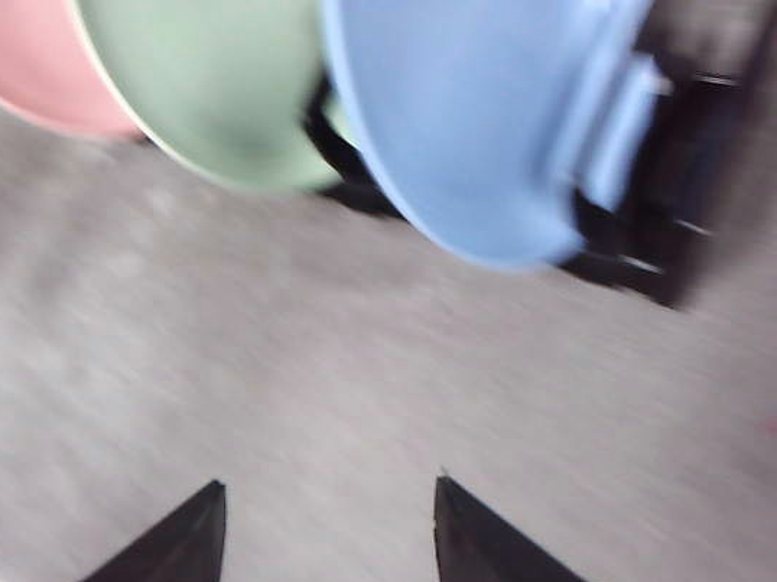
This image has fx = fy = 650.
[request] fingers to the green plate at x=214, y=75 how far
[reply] 11.2 in.
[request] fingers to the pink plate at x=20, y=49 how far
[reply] 15.6 in.
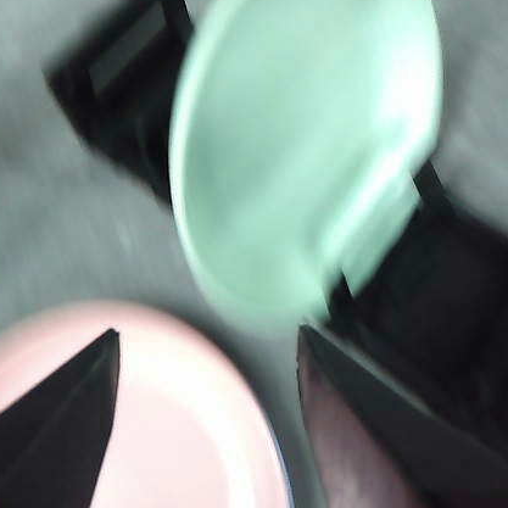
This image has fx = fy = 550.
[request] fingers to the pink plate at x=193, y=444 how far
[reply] 8.8 in.
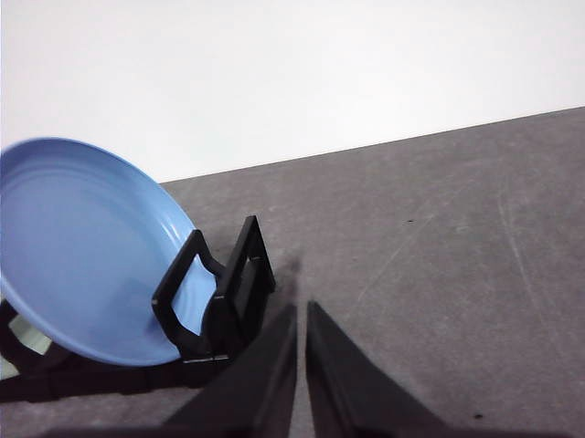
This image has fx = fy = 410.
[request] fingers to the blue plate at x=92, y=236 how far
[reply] 10.8 in.
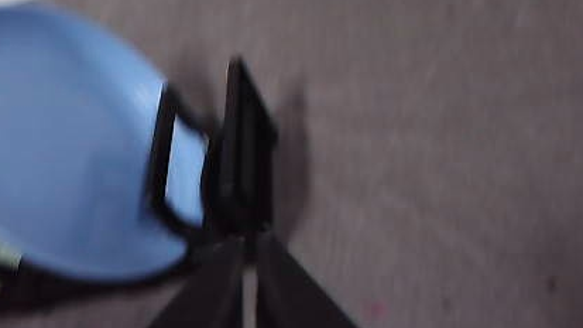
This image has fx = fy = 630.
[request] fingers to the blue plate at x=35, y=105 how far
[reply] 12.6 in.
